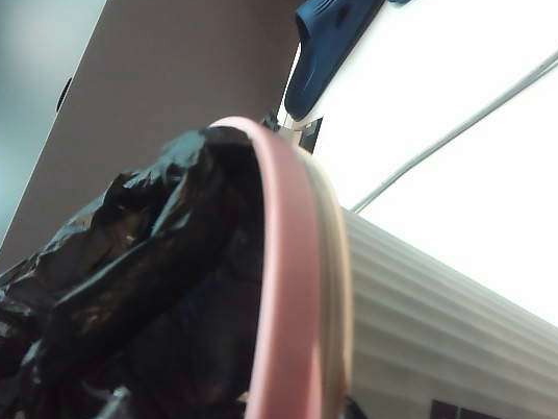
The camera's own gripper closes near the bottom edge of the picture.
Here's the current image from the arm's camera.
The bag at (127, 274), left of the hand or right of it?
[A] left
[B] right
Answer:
[A] left
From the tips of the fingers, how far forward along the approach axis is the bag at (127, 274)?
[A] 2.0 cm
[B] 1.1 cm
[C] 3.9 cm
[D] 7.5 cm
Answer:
[C] 3.9 cm
